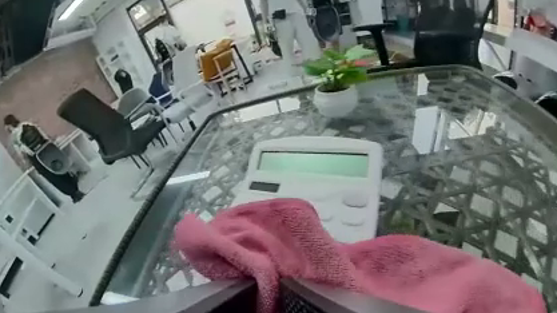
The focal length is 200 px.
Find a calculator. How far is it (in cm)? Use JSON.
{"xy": [317, 179], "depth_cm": 16.3}
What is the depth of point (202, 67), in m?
2.333
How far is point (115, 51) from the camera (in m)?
3.407
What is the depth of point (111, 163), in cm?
140.2
